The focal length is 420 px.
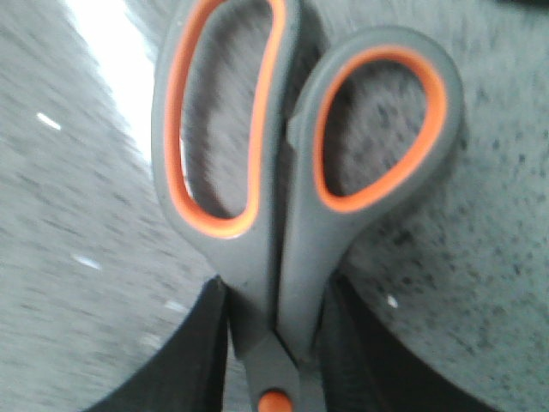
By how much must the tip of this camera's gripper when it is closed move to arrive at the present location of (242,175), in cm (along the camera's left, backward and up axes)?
(1.1, -0.9, 3.8)

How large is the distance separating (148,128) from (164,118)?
0.058ft

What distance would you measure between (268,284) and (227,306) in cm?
1.6

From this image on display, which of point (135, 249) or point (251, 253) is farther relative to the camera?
point (135, 249)

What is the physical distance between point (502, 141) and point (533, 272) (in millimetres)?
42

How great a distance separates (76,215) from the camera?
0.129 m

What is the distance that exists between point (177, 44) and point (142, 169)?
3.9 centimetres

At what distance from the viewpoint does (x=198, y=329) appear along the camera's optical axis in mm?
87

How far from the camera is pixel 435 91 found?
11.1 centimetres

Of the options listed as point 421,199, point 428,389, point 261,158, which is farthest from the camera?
point 421,199

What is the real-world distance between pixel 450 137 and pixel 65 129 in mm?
109

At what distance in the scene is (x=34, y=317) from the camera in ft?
0.440

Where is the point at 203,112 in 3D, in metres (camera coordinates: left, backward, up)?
(0.022, -0.123, 0.025)

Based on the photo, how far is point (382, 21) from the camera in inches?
4.69

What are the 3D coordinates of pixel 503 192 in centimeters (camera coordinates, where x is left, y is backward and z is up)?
(-6.8, -12.8, 0.1)

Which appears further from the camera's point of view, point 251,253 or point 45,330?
point 45,330

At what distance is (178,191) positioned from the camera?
0.110m

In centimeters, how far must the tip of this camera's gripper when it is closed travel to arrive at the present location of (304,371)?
2.2

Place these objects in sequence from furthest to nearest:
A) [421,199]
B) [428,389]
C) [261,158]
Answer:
1. [421,199]
2. [261,158]
3. [428,389]

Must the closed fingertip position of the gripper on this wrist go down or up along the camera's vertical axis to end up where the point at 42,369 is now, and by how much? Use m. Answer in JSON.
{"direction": "down", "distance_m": 0.024}

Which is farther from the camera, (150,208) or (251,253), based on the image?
(150,208)

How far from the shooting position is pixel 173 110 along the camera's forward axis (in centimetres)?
11.0

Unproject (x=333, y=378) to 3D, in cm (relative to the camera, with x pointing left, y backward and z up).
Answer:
(-1.3, -9.6, -4.1)

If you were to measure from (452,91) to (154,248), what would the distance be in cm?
9.6

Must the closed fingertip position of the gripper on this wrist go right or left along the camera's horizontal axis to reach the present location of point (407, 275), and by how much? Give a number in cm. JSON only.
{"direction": "right", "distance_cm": 4.0}

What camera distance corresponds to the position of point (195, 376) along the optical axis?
7.1cm

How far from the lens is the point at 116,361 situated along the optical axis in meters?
0.136
